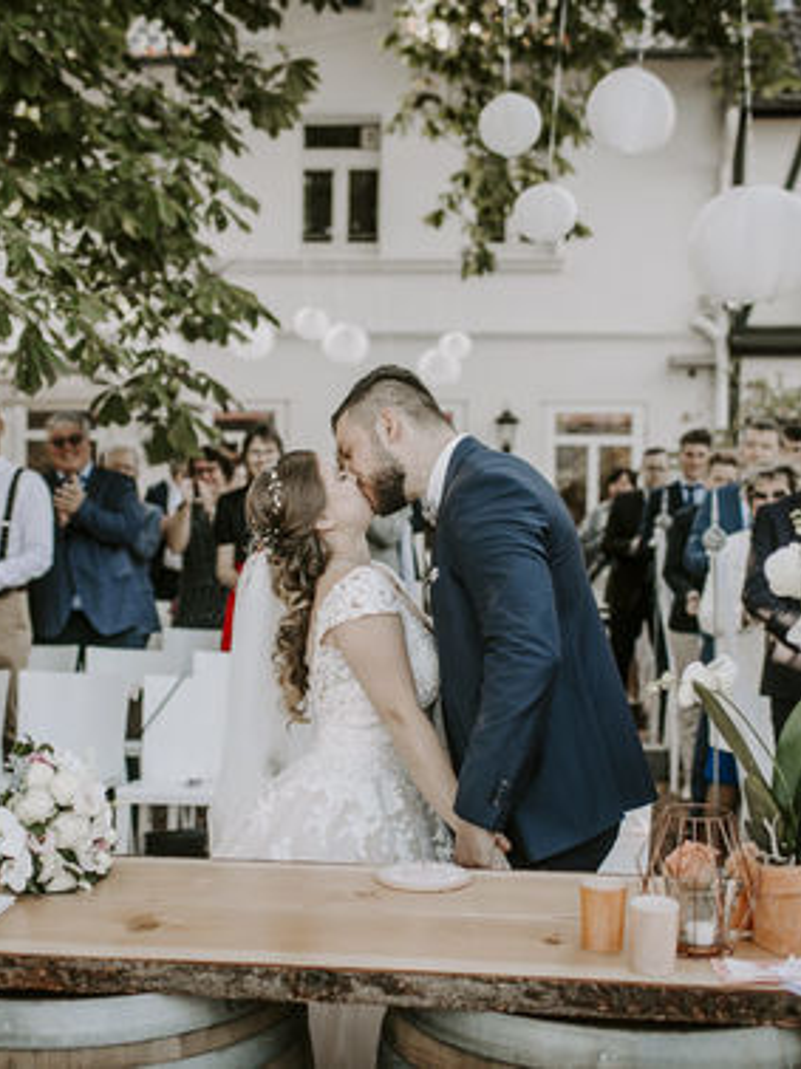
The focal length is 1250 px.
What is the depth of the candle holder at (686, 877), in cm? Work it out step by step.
Endpoints: (703, 804), (687, 955)
Actual span ≈ 24.1 cm
Apparent span = √((703 - 687)² + (955 - 804)²) = 152 px
Distance = focal length · actual span / apparent span = 1250 · 24.1 / 152 = 198.2 cm
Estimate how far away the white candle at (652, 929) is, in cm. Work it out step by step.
Endpoints: (654, 893), (649, 976)
Actual span ≈ 12.6 cm
Apparent span = √((654 - 649)² + (976 - 893)²) = 83 px
Distance = focal length · actual span / apparent span = 1250 · 12.6 / 83 = 189.8 cm
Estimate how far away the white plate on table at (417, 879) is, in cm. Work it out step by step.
Endpoints: (375, 877), (471, 877)
Actual span ≈ 18.0 cm
Apparent span = 471 - 375 = 96 px
Distance = focal length · actual span / apparent span = 1250 · 18.0 / 96 = 234.4 cm
